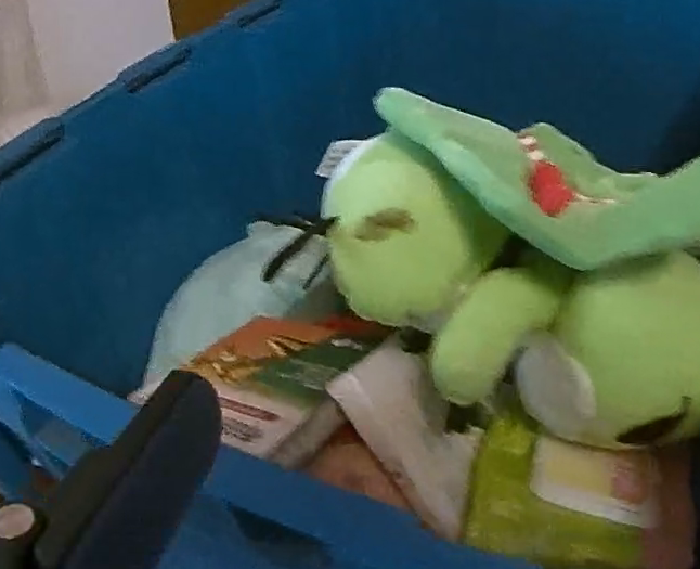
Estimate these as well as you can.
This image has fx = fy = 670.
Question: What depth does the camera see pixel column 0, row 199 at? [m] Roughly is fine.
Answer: 0.32

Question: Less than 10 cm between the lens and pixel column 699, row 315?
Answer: Nope

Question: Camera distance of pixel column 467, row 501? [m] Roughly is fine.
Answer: 0.29

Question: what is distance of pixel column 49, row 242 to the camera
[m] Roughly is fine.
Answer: 0.35

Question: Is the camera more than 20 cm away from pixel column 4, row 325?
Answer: Yep

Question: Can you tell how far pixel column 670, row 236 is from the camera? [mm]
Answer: 205

